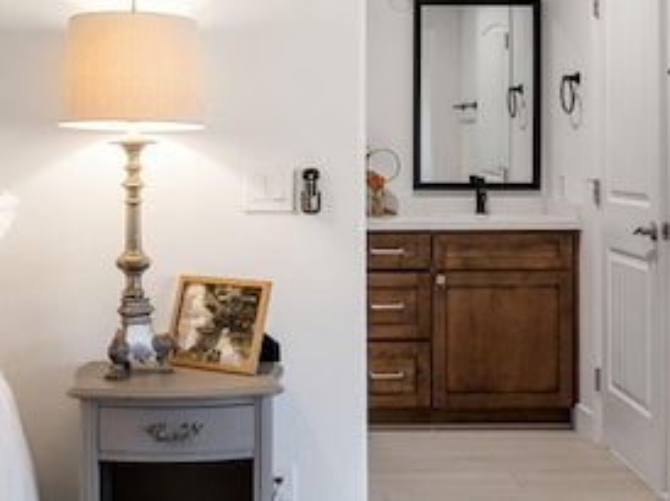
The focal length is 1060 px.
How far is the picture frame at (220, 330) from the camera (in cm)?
253.5
